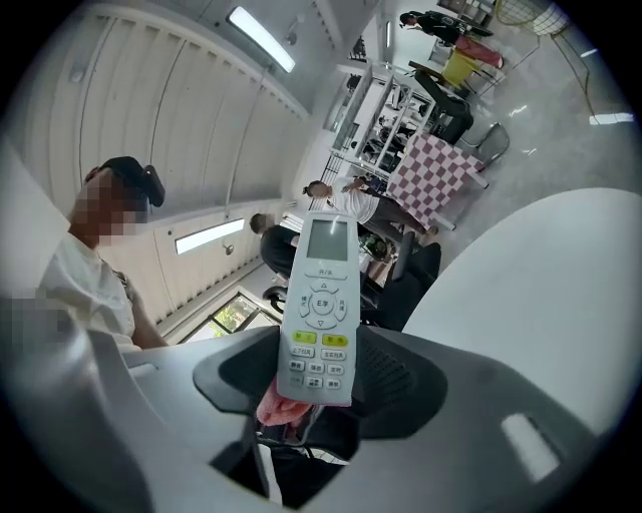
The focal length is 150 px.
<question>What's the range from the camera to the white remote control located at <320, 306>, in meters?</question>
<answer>Approximately 0.093 meters</answer>
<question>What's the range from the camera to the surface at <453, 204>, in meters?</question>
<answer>Approximately 1.205 meters</answer>
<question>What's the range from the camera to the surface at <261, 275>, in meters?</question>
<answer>Approximately 3.558 meters</answer>
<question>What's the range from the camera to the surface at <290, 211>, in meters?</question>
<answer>Approximately 4.433 meters</answer>
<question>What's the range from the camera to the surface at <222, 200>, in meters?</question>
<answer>Approximately 2.079 meters</answer>
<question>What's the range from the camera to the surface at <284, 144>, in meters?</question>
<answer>Approximately 2.642 meters</answer>
